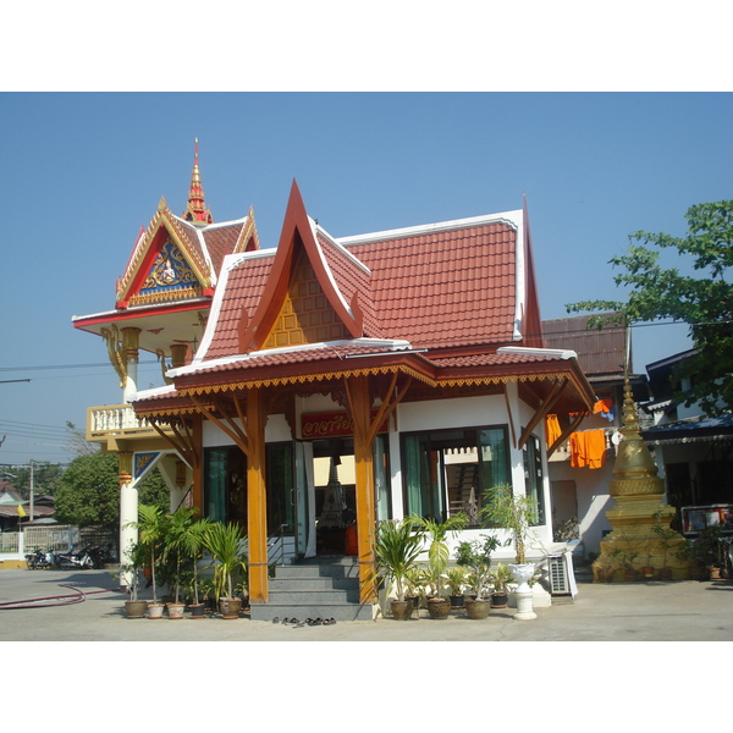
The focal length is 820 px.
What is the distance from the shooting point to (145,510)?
11977 mm

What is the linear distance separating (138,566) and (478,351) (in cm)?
592

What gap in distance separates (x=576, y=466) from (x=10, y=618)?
13353 millimetres

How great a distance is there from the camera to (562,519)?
21.2 meters

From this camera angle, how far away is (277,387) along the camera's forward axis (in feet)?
37.7

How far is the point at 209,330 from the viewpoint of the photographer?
1398 cm

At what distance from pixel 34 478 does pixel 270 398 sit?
6738 centimetres

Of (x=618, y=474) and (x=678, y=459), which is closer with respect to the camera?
(x=618, y=474)

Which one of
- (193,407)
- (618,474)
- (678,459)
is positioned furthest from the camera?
(678,459)

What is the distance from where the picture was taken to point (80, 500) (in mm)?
30609

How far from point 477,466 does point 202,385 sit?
4.48m

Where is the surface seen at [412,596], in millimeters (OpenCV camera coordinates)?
(615, 3091, 10992)

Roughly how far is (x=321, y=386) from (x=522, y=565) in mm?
3586

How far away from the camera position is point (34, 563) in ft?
104

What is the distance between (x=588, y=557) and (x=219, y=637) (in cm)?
1313

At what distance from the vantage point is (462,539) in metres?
11.4

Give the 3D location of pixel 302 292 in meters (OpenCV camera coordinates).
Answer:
(-0.98, -1.13, 12.49)

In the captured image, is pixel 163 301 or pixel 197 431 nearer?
pixel 197 431

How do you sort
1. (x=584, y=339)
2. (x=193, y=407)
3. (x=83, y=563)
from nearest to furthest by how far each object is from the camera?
(x=193, y=407)
(x=584, y=339)
(x=83, y=563)

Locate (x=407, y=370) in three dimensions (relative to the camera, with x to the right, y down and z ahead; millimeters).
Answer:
(523, 55, 10461)

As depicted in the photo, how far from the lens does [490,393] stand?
38.4 ft

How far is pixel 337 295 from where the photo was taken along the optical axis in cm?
1174

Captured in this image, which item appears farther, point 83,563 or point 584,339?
point 83,563
